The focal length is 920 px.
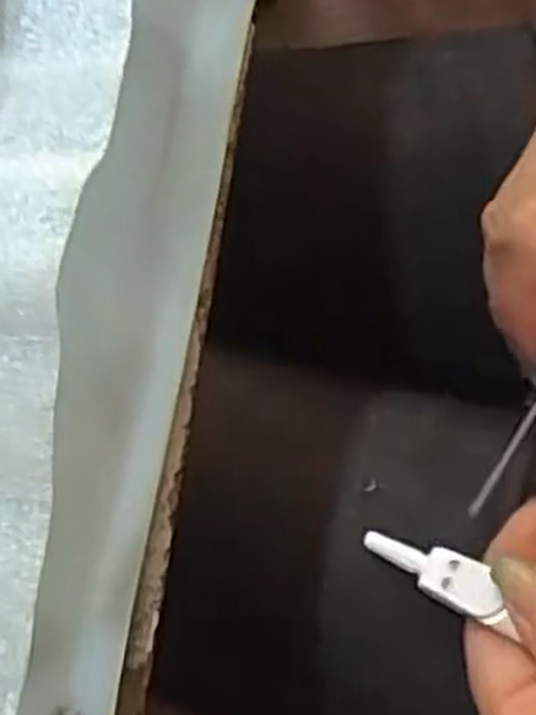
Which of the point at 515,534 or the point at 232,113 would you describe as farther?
the point at 515,534

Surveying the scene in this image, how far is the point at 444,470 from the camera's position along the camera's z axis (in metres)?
0.317

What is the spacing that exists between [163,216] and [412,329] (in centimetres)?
16.8

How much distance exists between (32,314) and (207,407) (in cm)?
13.8

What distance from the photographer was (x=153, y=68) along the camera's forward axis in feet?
0.747

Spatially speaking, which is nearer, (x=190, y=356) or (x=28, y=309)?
(x=28, y=309)

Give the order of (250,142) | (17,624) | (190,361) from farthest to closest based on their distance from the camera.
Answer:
(250,142) > (190,361) > (17,624)

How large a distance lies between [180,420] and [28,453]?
0.140 ft

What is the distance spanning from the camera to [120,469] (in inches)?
8.03

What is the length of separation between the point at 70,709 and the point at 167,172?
0.407 feet

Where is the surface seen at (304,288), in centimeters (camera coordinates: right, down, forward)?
(1.4, -2.7, 36.3)

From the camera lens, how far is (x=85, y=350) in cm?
21.0

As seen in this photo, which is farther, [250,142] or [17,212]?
[250,142]

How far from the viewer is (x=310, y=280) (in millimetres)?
363

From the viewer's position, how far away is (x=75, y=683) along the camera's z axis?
0.616 feet

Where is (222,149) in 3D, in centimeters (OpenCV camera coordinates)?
(-1.2, -5.3, 23.2)

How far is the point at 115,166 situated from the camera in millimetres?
219

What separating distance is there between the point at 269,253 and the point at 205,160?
0.130 metres

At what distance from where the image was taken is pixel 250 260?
0.358m

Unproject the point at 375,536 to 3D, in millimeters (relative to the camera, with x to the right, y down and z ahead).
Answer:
(33, 55, 288)

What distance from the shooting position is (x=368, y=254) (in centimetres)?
36.4

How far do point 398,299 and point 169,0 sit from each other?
168mm

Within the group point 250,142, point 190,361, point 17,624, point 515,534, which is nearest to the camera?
point 17,624
